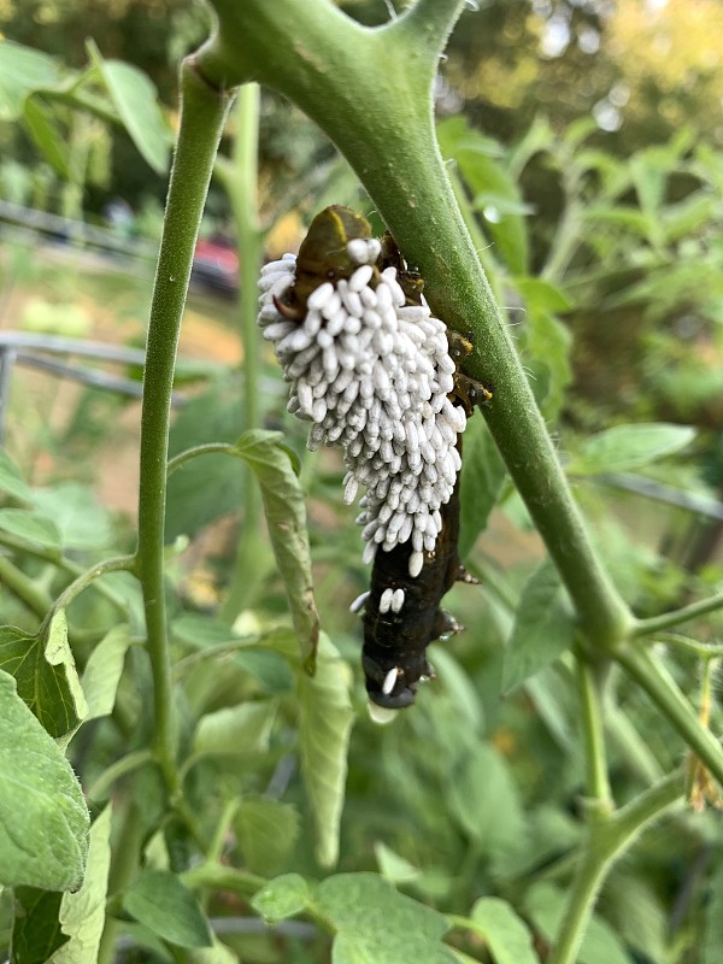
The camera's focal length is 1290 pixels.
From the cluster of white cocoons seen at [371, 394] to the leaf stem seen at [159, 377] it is 24 millimeters.
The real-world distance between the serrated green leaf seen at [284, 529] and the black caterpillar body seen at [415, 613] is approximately 20 millimeters.
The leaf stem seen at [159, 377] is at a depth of 143 millimeters.
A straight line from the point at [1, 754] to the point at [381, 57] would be 81 millimeters long.
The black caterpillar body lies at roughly 167 millimeters from the camera.
